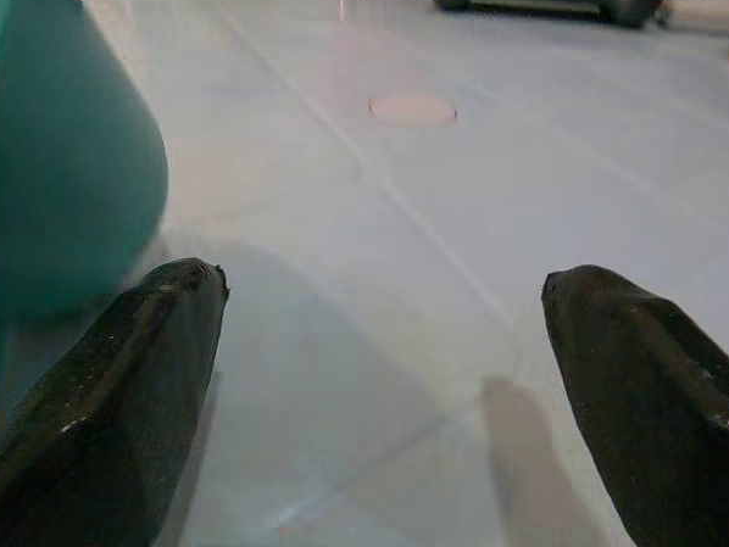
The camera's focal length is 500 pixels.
Operator: the depth at point (630, 51)? Tell me briefly.
Robot: Estimated at 38.0 centimetres.
Operator: From the camera's point of view, which is nearer: point (705, 230) or point (323, 267)? Tell me briefly.
Robot: It looks like point (323, 267) is nearer.
Operator: Would you say point (412, 283) is behind point (606, 356), depth-wise, from the camera's view? True or false?
Robot: true
Operator: Tell me the distance from the viewpoint to point (615, 180). Tell me briefly.
Robot: About 21.4 centimetres from the camera.
Operator: How far back from the lens is point (283, 146)? Tell me briefly.
Robot: It's about 22.5 centimetres away.
